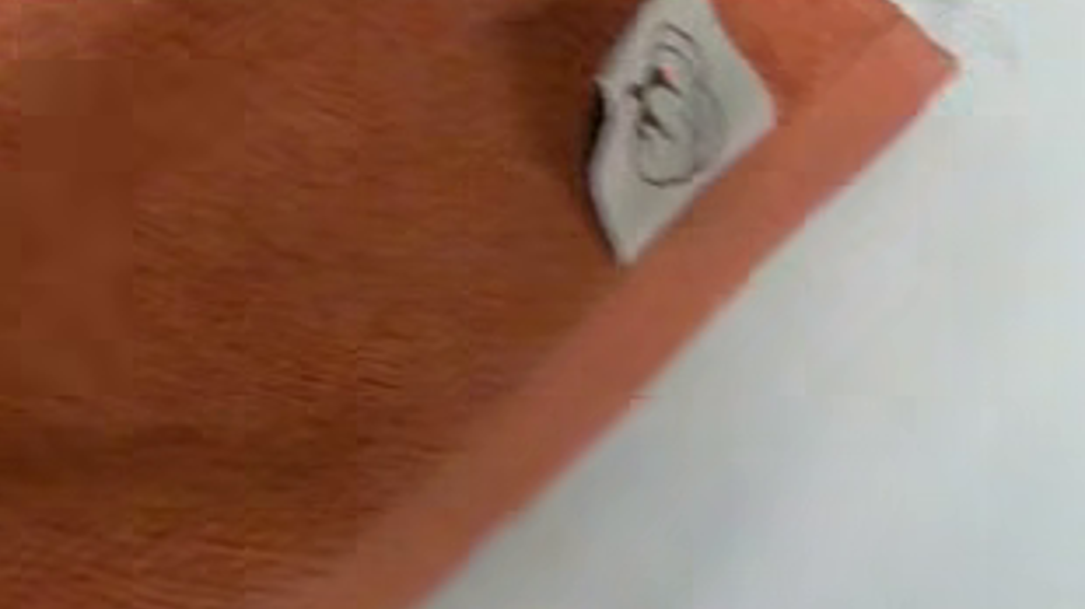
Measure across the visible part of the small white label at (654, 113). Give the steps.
Physical size ≈ 2.8 cm
Edge pixels: (606, 64), (716, 177)
Size in pixels = √((716 − 606)² + (177 − 64)²) = 158 px
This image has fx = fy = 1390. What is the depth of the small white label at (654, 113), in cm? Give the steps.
Depth = focal length × physical size / size in pixels = 1390 × 2.8 / 158 = 24.6 cm
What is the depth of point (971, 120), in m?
0.281
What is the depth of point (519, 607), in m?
0.192
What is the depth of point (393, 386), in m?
0.196
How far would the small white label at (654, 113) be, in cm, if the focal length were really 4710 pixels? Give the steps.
Depth = focal length × physical size / size in pixels = 4710 × 2.8 / 158 = 83.5 cm
